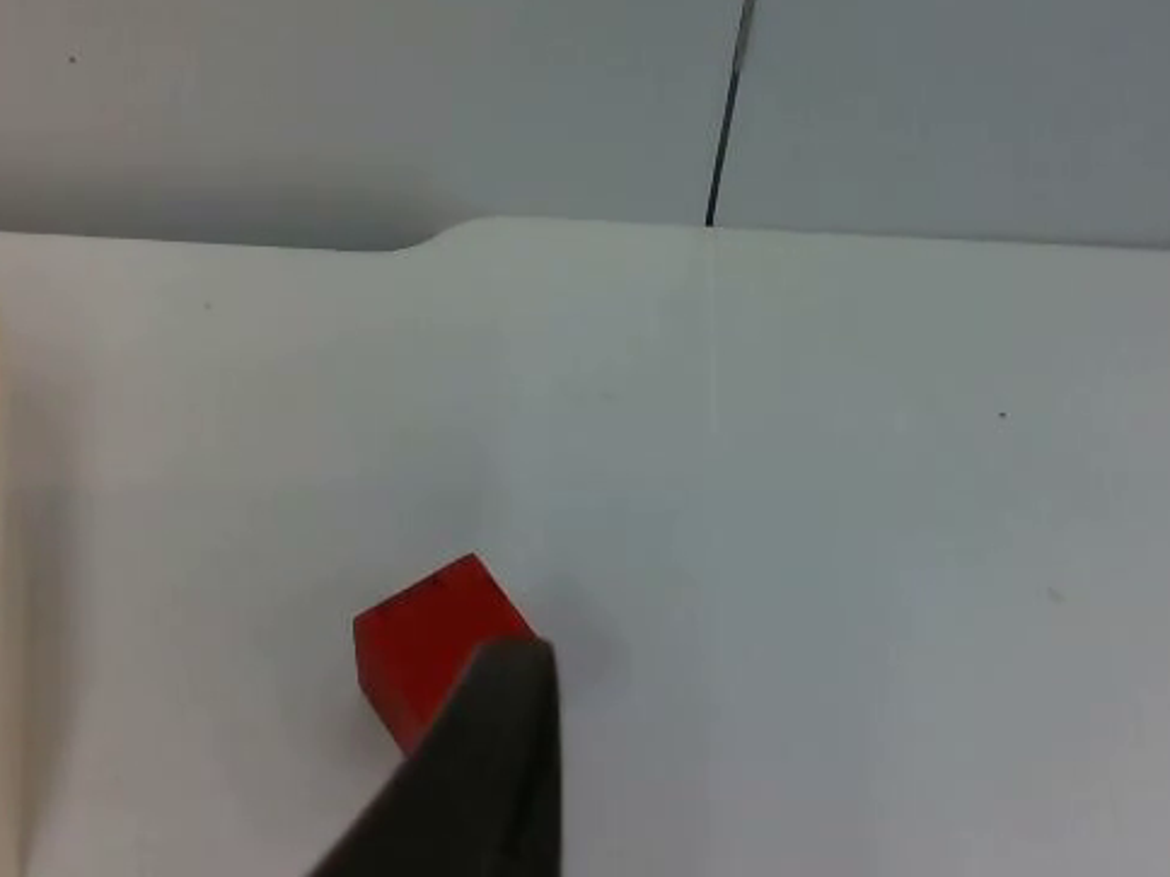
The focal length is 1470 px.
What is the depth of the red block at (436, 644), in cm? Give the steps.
Real size ~ 6.2 cm
Opposite edges: (368, 696), (503, 594)
Size in pixels = sqrt((503 - 368)**2 + (696 - 594)**2) = 169 px
Distance from the camera = focal length * real size / size in pixels = 1470 * 6.2 / 169 = 53.9 cm
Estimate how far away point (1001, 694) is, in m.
0.569
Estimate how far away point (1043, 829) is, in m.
0.534
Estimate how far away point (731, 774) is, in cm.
53.8
